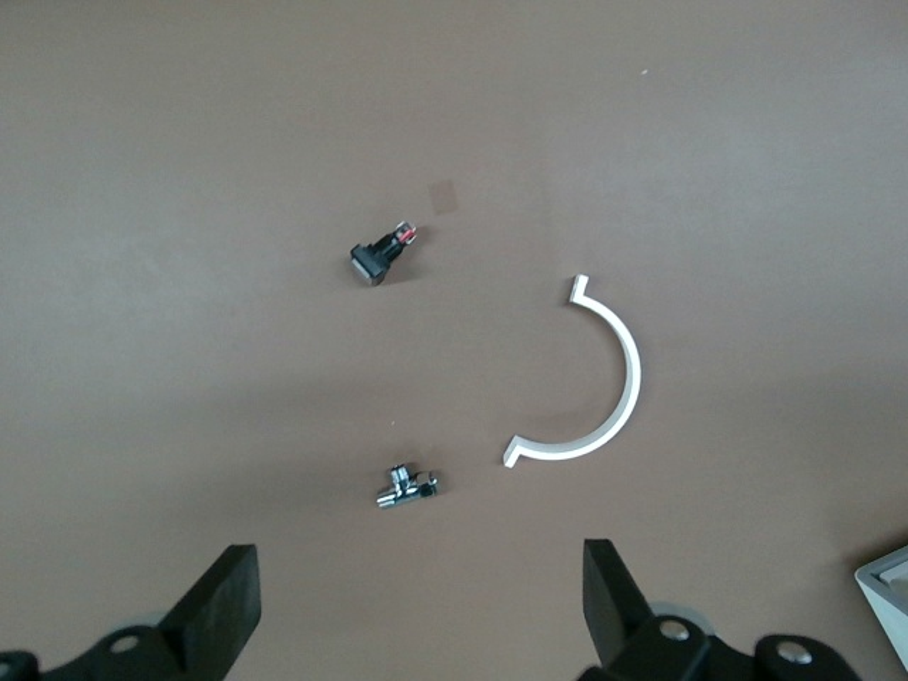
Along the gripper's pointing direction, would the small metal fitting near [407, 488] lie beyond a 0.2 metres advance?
yes
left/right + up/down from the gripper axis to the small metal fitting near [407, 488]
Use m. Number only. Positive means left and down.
0.040, 0.110
